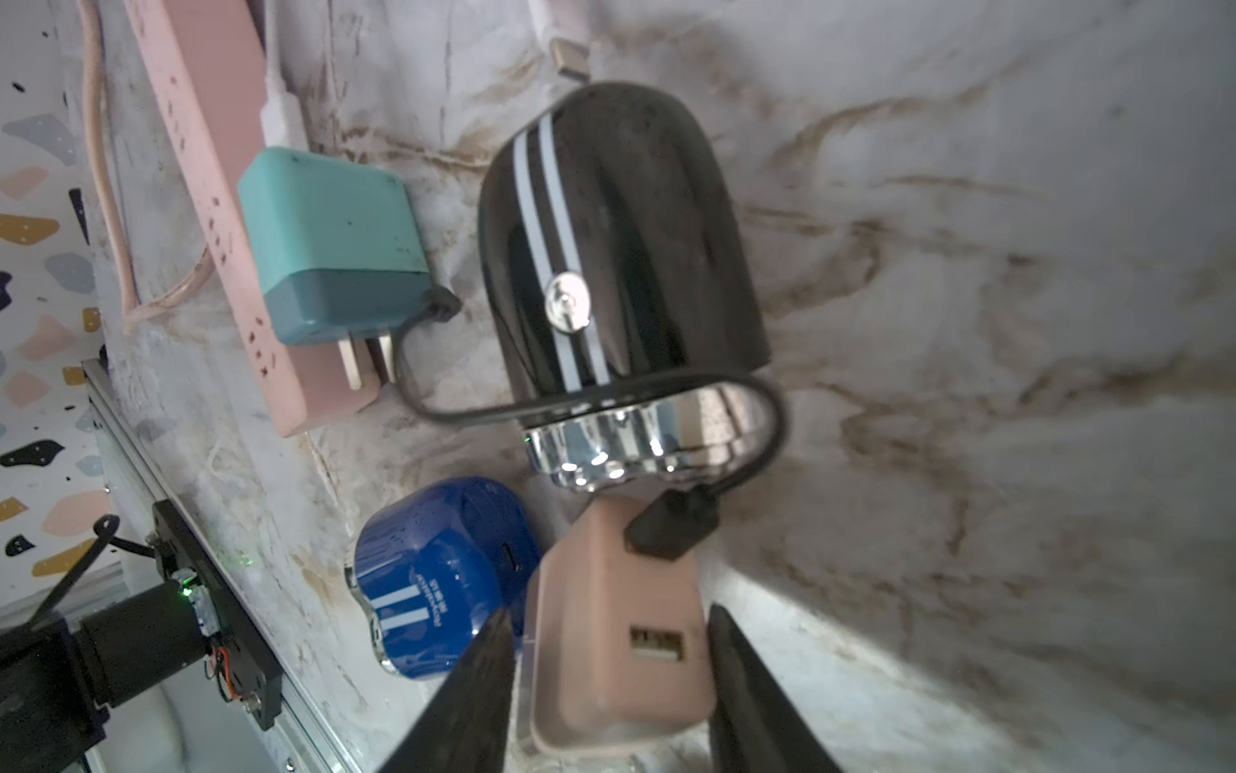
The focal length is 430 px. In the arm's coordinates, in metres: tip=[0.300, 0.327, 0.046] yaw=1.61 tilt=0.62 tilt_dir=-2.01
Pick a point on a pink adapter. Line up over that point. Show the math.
Pink adapter: pixel (617, 643)
Where the gripper would land: (610, 630)
Gap right in the image ~ 0.012 m
Gap up in the image ~ 0.014 m, ignoring height (the point only appears below the landing spot because of the viewpoint)
Image right, in the arm's axes = (cos(yaw), sin(yaw)) = (cos(1.61), sin(1.61)) = (-0.039, 0.999)
Image up, in the arm's axes = (-sin(yaw), cos(yaw)) = (-0.999, -0.039)
Move = gap right * image right + gap up * image up = 0.012 * (-0.039, 0.999) + 0.014 * (-0.999, -0.039) = (-0.014, 0.011) m
New position = tip + move = (0.300, 0.327) + (-0.014, 0.011) = (0.286, 0.338) m
Distance to move = sqrt((-0.014)**2 + 0.011**2) = 0.018 m
Lined up before the move (within 0.02 m)? 0.018 < 0.02, so yes
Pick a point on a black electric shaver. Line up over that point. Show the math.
Black electric shaver: pixel (621, 254)
Where the gripper would land: (610, 630)
Gap right in the image ~ 0.006 m
Gap up in the image ~ 0.074 m
Image right, in the arm's axes = (cos(yaw), sin(yaw)) = (cos(1.61), sin(1.61)) = (-0.039, 0.999)
Image up, in the arm's axes = (-sin(yaw), cos(yaw)) = (-0.999, -0.039)
Move = gap right * image right + gap up * image up = 0.006 * (-0.039, 0.999) + 0.074 * (-0.999, -0.039) = (-0.074, 0.003) m
New position = tip + move = (0.300, 0.327) + (-0.074, 0.003) = (0.226, 0.330) m
Distance to move = sqrt((-0.074)**2 + 0.003**2) = 0.074 m
Lined up before the move (within 0.02 m)? 0.074 >= 0.02, so no
